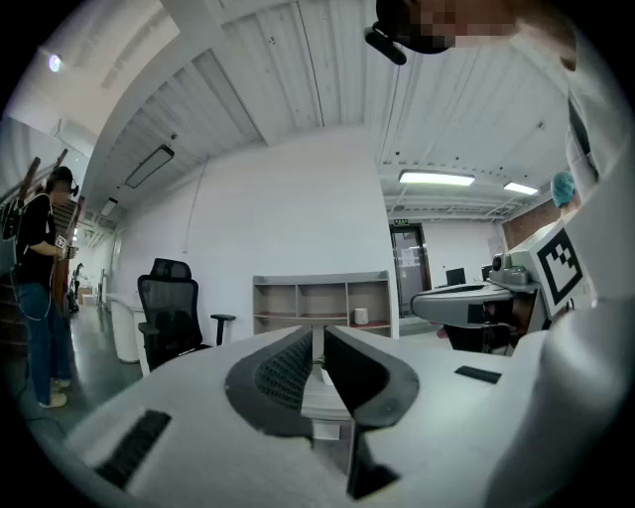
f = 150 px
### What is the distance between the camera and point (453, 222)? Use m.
roughly 3.337 m

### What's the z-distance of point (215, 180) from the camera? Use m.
roughly 1.416 m

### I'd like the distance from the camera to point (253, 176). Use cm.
roughly 131.7 cm

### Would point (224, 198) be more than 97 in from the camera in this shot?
nope

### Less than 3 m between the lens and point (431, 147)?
yep

